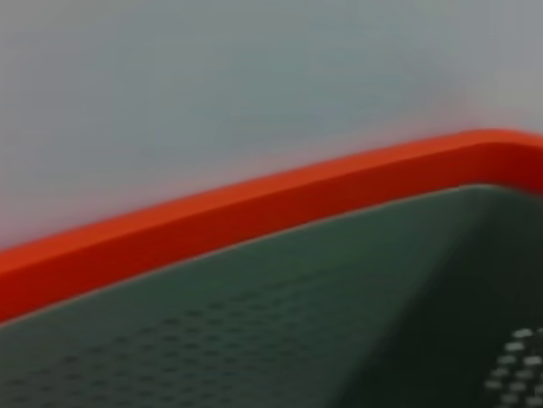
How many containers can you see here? There is one container in view.
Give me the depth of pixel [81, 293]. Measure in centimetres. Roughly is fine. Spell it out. twenty-four centimetres
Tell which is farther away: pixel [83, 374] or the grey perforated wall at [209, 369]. the grey perforated wall at [209, 369]
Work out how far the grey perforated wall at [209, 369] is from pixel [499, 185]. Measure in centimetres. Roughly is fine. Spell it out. fifteen centimetres
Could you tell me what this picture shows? It is a close-up of part of a dark grey-green container with perforated sides and a bright orange-red rim, against a plain pale grey background.
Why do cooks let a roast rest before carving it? Resting lets the juices settle back through the meat, so less runs out when it is cut.
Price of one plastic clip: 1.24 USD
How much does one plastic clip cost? 1.24 USD
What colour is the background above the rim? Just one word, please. Grey
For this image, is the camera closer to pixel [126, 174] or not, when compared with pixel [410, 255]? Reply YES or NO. YES
